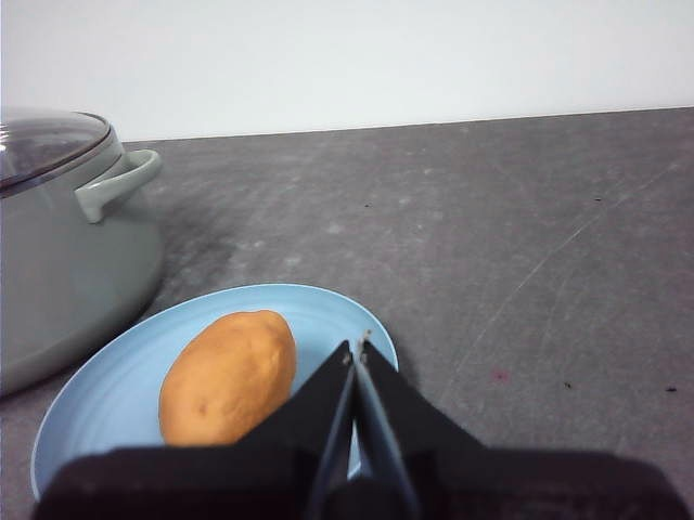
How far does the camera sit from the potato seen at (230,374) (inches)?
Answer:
9.5 inches
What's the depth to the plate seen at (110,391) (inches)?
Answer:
12.1 inches
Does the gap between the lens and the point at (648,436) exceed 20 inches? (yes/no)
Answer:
no
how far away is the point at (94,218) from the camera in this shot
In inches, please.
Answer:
12.5 inches
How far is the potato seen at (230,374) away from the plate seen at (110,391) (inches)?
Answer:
4.5 inches
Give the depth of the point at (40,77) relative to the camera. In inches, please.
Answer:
32.6 inches
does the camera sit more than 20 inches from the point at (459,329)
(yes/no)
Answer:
no
